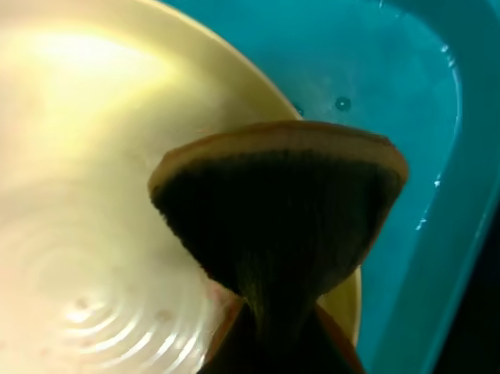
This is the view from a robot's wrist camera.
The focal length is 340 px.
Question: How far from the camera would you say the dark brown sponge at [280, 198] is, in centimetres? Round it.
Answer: 7cm

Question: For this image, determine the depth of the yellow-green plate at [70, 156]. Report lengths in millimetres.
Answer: 114mm

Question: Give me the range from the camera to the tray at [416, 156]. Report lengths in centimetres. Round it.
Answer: 12cm

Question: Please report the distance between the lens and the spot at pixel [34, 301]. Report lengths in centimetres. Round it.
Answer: 12cm

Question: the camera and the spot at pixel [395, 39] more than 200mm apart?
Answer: No

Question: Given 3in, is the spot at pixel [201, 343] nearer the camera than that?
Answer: No

